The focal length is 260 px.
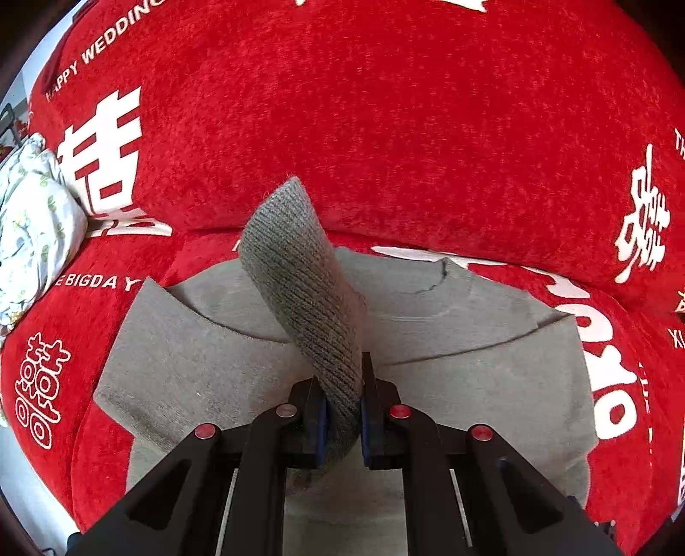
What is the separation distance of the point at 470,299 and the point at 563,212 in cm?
14.6

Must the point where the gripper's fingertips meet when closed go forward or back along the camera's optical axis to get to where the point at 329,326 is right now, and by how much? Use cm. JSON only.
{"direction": "back", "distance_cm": 4.2}

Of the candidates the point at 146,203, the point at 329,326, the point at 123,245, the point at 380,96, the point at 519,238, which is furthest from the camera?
the point at 123,245

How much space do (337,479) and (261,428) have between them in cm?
12.1

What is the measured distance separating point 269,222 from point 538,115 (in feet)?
0.854

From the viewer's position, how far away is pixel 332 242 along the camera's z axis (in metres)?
0.311

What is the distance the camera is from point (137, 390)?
17.3cm

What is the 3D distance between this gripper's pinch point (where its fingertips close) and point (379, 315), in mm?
118

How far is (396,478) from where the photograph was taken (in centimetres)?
15.1

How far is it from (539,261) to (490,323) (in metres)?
0.126

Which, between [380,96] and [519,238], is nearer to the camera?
[380,96]

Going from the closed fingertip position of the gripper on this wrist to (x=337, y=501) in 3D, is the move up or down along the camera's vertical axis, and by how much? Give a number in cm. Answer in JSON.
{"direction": "down", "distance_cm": 10.9}

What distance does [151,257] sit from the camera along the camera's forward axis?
1.122 ft

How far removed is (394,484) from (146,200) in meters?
0.432

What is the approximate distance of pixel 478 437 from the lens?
2.48 inches

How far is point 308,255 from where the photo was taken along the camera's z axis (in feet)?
0.281

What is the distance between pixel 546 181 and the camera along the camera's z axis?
187mm

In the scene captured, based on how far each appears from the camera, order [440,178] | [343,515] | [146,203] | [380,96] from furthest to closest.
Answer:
[146,203], [440,178], [380,96], [343,515]

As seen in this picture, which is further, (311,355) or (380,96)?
(380,96)

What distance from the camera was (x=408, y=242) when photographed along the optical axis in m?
0.288

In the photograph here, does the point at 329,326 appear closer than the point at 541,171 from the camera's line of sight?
Yes

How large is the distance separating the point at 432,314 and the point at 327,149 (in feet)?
0.601

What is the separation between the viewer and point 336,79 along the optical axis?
0.175 meters

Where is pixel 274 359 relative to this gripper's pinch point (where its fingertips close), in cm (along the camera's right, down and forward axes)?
(-5.9, 2.2, 8.0)

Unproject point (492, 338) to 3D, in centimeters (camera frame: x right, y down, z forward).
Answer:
(14.1, 4.5, 22.3)

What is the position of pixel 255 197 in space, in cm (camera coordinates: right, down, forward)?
(-9.4, -9.9, 25.4)

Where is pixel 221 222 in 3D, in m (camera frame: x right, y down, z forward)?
(-0.156, -0.088, 0.300)
